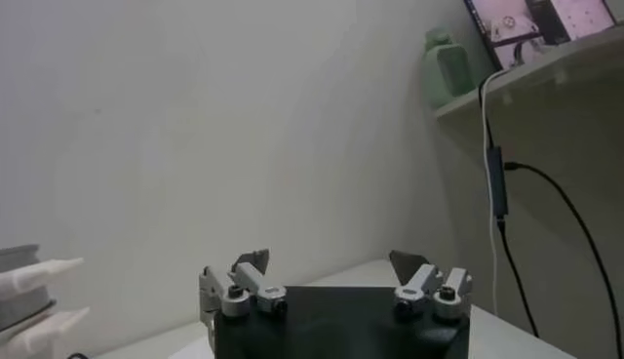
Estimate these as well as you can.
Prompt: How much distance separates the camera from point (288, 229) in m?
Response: about 0.69 m

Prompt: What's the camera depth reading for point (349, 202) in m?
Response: about 0.73 m

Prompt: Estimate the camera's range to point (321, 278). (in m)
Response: about 0.70 m

